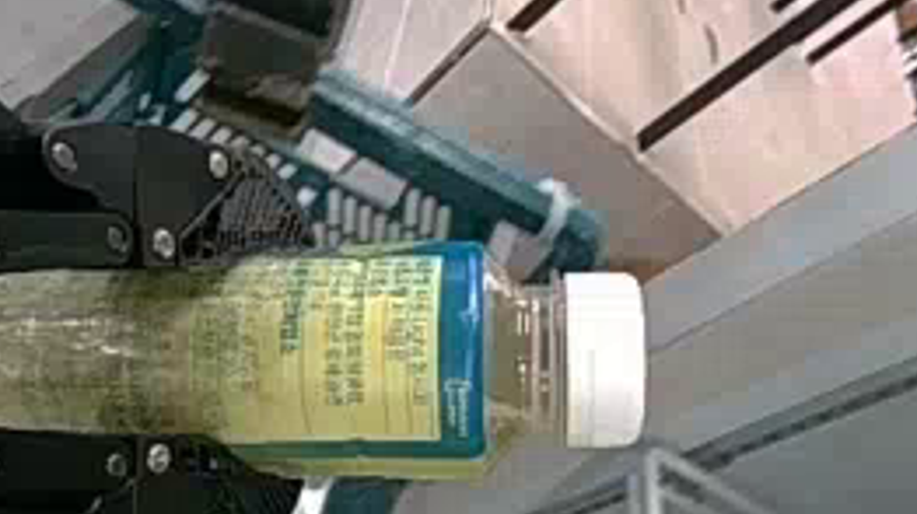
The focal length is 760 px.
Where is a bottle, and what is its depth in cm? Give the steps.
Pixel: (365, 358)
Endpoints: (280, 257), (280, 473)
Span in pixels = 473 − 257 = 216 px
Actual span ≈ 4.6 cm
Distance = focal length × actual span ÷ span in pixels = 760 × 4.6 ÷ 216 = 16.2 cm
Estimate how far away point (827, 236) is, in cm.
28.3
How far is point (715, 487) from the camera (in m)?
0.398
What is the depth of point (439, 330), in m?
0.153
